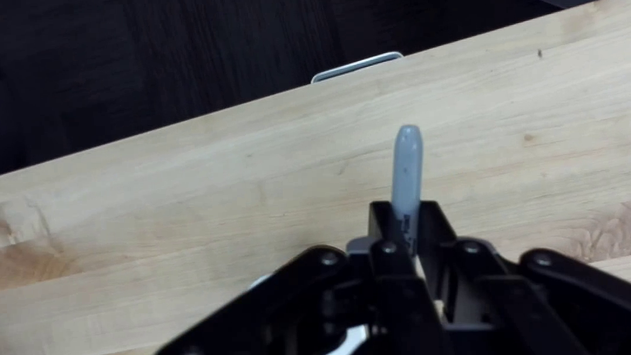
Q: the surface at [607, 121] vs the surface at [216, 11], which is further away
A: the surface at [216, 11]
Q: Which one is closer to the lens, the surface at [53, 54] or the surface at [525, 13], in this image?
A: the surface at [525, 13]
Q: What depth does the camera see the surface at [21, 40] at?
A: 1.378 m
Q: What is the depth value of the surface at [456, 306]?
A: 0.126 m
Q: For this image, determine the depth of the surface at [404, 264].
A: 0.118 m
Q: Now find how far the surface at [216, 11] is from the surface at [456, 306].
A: 1.283 m
